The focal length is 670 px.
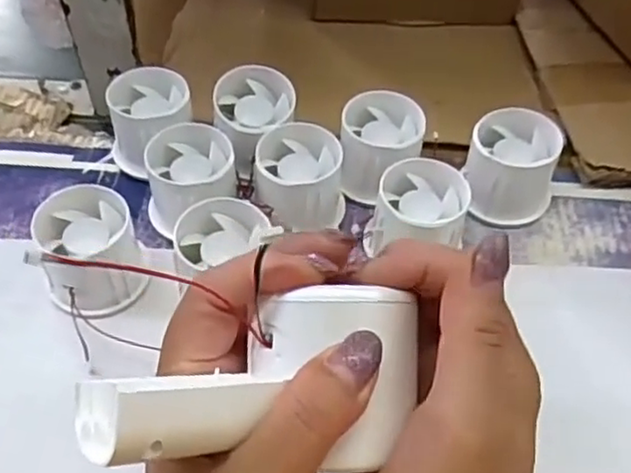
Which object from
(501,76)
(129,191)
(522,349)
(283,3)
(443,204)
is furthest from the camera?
(283,3)

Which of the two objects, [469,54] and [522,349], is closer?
[522,349]

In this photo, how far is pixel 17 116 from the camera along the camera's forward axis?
47.4cm

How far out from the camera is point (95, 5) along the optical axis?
41.0cm

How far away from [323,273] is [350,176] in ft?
0.739

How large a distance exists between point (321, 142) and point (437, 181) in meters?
0.073

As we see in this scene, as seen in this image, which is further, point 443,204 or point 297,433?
point 443,204

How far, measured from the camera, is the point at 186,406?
18.4 centimetres

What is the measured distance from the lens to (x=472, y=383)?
0.629ft

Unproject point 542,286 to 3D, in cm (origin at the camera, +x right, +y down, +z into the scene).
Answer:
(13.0, 2.9, 38.7)

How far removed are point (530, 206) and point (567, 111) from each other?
0.101 meters

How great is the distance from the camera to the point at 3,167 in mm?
439

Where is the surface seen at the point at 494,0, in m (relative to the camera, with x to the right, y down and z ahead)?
(0.151, -0.200, 0.576)

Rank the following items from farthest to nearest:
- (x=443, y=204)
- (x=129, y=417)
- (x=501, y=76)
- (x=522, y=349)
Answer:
(x=501, y=76)
(x=443, y=204)
(x=522, y=349)
(x=129, y=417)

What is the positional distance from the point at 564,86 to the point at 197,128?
276 millimetres

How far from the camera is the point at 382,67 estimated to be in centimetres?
53.8

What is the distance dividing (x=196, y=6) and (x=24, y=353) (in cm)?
34.0

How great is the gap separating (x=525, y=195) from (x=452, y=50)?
18.7 cm

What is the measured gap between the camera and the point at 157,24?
503mm

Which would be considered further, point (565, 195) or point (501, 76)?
point (501, 76)

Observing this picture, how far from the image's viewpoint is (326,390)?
192 mm

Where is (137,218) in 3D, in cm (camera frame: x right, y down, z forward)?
(-11.0, -1.1, 41.7)

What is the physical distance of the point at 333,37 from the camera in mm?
563
